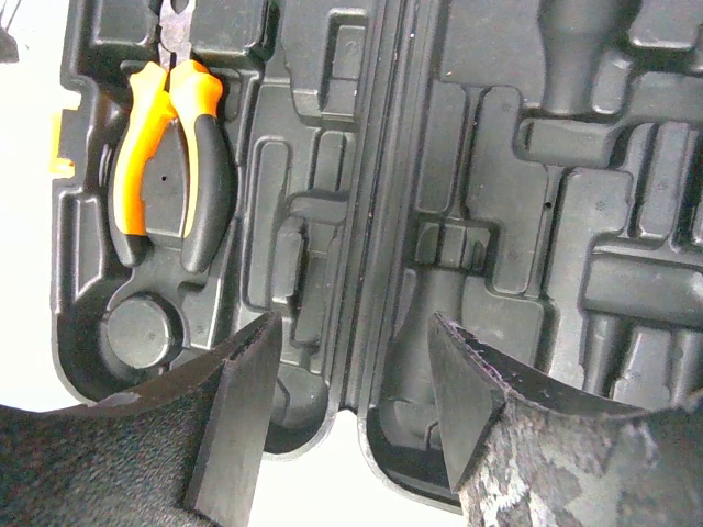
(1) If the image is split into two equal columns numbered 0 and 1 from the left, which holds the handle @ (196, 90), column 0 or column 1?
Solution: Column 0
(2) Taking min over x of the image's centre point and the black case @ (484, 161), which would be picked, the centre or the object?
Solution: The centre
